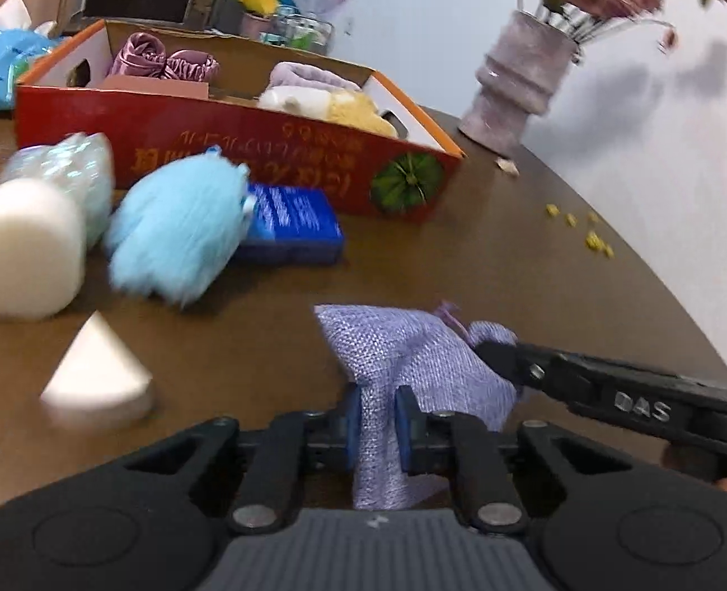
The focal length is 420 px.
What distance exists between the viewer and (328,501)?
15.1cm

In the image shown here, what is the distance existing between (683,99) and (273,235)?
705mm

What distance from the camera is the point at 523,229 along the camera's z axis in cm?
43.2

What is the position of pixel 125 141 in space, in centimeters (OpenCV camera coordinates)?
(-14.4, -9.2, 21.1)

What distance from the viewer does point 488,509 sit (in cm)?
6.1

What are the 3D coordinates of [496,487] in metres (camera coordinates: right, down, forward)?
(0.024, 0.035, 0.067)

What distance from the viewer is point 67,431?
127 millimetres

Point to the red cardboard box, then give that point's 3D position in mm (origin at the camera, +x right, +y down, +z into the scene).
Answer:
[247,152], at (-73, -89, 245)

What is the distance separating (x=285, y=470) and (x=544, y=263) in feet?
1.237

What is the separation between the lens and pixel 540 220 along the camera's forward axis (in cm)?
48.1

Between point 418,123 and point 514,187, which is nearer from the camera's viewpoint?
point 418,123

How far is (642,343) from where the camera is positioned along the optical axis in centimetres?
36.1

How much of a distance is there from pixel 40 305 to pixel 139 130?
0.120 m

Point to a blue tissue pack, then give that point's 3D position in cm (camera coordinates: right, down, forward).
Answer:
(292, 222), at (-4.0, -4.1, 23.3)

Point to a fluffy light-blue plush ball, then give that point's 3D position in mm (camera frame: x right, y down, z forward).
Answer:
[180, 230], at (-82, -29, 174)

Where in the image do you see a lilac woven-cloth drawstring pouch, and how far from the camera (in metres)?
(415, 360), 0.160 metres

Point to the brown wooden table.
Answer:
[493,264]

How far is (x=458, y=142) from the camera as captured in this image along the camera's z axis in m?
0.585

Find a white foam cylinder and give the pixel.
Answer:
(23, 247)

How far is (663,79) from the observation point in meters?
0.516

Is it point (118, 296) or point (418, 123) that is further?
point (418, 123)

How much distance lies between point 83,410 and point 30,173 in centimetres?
11.1

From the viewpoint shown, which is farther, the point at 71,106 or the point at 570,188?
the point at 570,188
